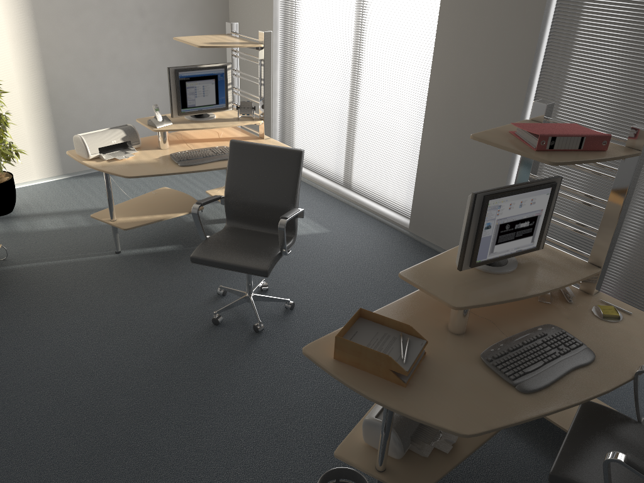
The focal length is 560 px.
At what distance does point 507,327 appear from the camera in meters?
2.47

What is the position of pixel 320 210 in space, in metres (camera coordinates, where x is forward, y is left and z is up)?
(5.13, 0.01, 0.29)

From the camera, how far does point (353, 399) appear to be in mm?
3048

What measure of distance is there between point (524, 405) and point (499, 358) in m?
0.24

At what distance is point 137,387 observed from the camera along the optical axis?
10.00 feet

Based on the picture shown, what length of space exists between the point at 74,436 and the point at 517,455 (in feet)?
7.17

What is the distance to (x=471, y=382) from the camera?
2146mm

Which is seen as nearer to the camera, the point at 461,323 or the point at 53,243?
the point at 461,323

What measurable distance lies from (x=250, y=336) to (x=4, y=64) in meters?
3.38

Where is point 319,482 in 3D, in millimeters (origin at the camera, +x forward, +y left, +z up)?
(2145, 11, -925)

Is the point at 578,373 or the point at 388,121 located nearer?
the point at 578,373

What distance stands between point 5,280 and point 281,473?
252cm

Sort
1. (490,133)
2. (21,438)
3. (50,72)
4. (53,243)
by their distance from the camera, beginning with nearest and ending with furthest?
1. (490,133)
2. (21,438)
3. (53,243)
4. (50,72)

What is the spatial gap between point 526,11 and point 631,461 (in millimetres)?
2739

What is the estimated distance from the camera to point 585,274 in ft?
8.52

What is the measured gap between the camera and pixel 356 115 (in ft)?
16.3

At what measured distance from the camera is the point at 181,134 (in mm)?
4573

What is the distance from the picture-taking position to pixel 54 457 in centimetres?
262

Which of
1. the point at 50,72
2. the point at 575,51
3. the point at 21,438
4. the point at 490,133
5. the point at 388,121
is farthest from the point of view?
the point at 50,72

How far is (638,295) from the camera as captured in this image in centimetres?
349

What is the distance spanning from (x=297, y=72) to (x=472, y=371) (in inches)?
157

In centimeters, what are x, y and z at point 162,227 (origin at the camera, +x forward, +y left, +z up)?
(469, 134, 12)

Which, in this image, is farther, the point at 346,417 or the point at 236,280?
the point at 236,280
